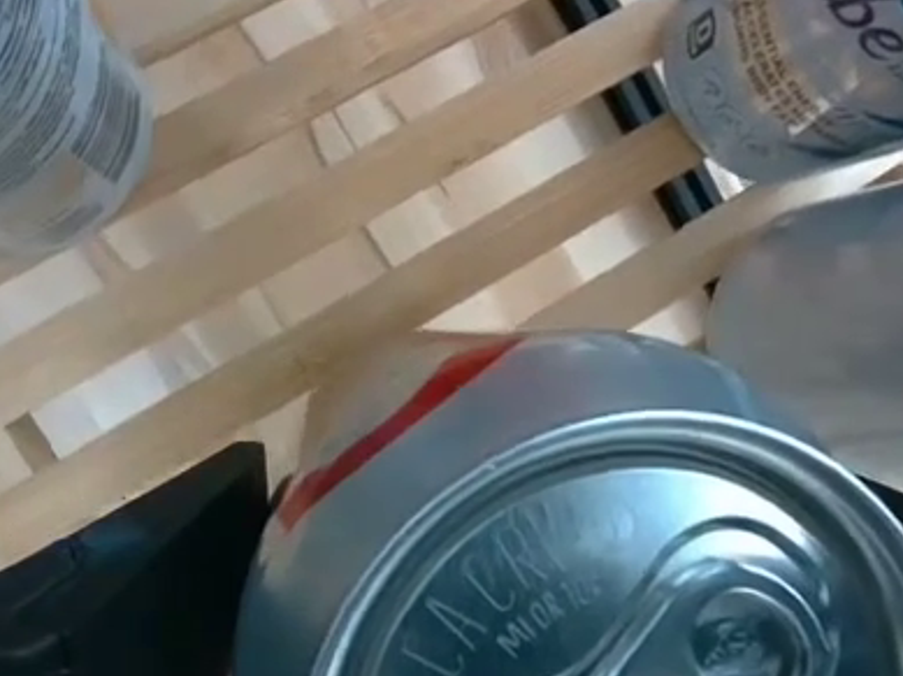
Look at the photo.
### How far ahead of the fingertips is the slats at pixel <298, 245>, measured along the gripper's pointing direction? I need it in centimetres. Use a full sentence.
Only counting the approach direction, the slats at pixel <298, 245> are forward of the fingertip plane by 7.3cm.

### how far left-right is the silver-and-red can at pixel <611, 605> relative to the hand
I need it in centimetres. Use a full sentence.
For the fingers to line up with the silver-and-red can at pixel <611, 605>, the hand should shift 0.3cm right.

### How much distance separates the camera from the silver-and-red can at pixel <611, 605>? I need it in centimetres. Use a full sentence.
Looking through the camera, the silver-and-red can at pixel <611, 605> is about 6.4cm away.

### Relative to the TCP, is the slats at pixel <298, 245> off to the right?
No

